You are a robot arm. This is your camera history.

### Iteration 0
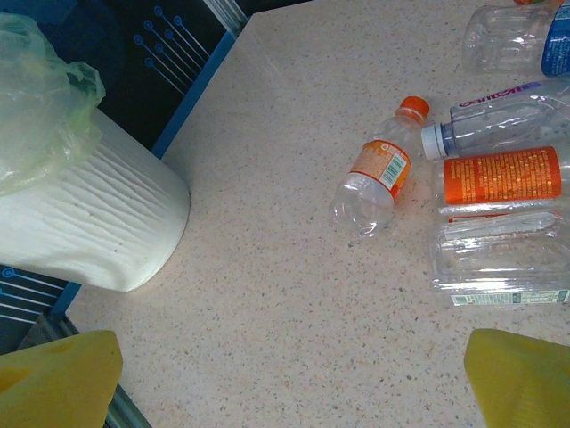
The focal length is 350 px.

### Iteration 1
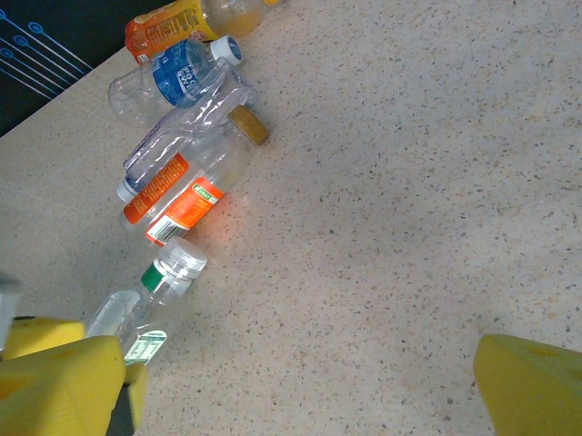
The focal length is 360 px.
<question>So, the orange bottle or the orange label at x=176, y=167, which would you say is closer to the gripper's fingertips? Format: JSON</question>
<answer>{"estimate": "orange label"}</answer>
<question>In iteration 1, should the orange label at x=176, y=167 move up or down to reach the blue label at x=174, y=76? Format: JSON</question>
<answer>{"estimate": "up"}</answer>
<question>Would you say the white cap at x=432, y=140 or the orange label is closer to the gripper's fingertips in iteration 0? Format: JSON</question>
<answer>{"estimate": "orange label"}</answer>
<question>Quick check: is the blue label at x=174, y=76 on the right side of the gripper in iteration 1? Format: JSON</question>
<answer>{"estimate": false}</answer>
